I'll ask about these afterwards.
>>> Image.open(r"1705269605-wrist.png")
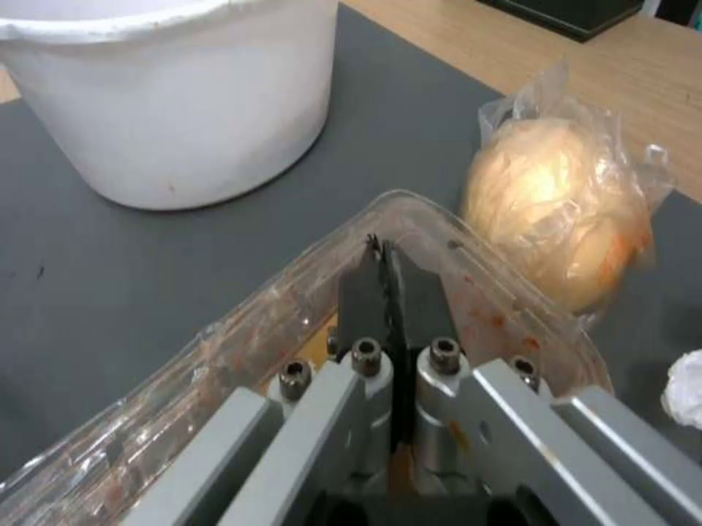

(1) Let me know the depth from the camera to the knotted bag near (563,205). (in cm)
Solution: 14.3
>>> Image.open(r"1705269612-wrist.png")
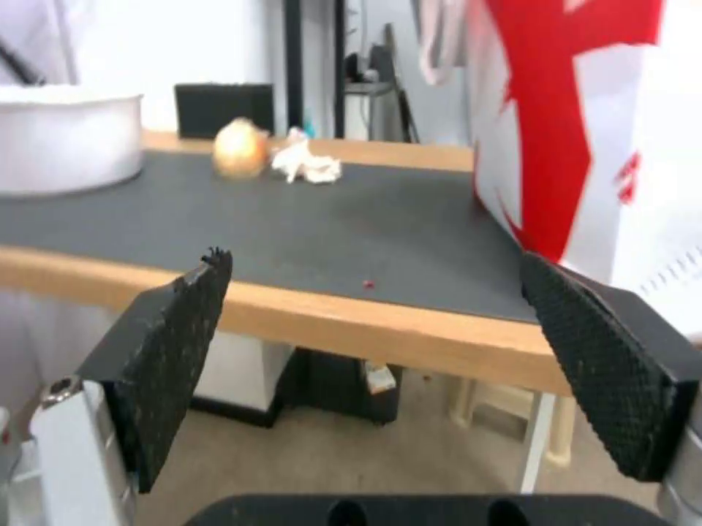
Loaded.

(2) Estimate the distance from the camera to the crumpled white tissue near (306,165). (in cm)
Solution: 54.1
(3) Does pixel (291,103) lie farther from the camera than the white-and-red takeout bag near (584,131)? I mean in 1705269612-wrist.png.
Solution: yep
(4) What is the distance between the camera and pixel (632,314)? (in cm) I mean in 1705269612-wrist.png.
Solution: 8.7
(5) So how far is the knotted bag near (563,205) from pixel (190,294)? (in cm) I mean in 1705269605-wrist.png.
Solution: 17.5
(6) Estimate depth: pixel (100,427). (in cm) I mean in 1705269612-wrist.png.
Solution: 6.8
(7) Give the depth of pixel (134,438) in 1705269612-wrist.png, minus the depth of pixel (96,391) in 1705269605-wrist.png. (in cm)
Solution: -8.0
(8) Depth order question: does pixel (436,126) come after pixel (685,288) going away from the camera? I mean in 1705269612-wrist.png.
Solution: yep
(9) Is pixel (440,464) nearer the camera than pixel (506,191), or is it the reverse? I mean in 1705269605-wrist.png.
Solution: pixel (440,464)
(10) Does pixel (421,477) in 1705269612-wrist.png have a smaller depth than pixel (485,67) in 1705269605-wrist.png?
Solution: nope
